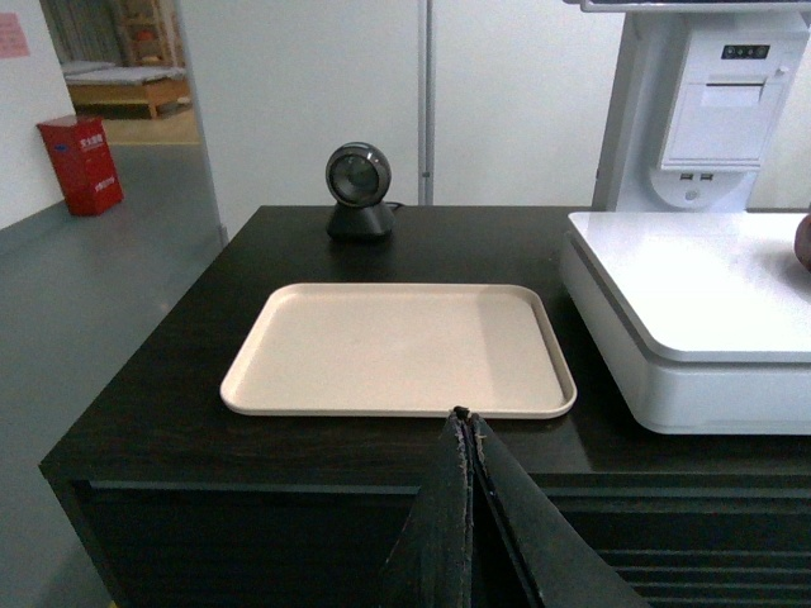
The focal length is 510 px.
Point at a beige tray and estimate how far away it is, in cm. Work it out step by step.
Pixel: (331, 348)
Endpoints: (241, 348), (561, 351)
Size in the image = sqrt((561 - 241)^2 + (351 - 348)^2) = 320 px
Actual size: about 30.0 cm
Depth = focal length * actual size / size in the image = 510 * 30.0 / 320 = 47.8 cm
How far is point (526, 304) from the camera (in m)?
0.569
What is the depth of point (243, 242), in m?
0.731
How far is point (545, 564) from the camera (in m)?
0.064
